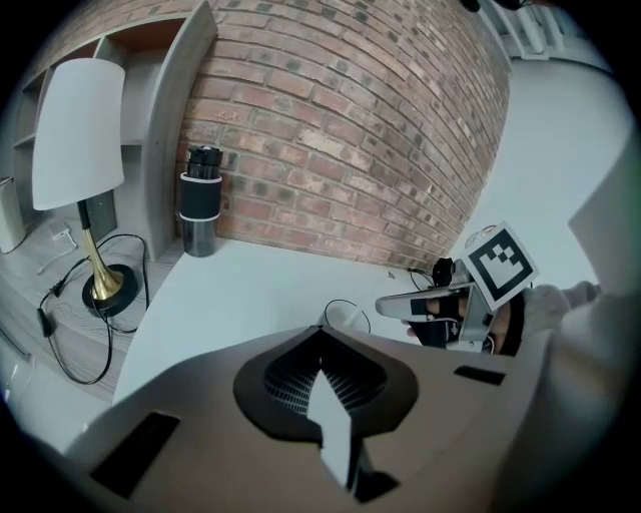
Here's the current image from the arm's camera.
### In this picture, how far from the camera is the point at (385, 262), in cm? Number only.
67.7

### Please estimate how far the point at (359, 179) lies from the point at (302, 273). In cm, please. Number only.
33.2

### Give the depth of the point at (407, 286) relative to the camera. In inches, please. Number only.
24.1

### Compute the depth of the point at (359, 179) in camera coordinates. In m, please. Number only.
0.433

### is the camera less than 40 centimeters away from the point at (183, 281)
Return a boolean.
true

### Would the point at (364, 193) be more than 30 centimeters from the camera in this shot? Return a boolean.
true

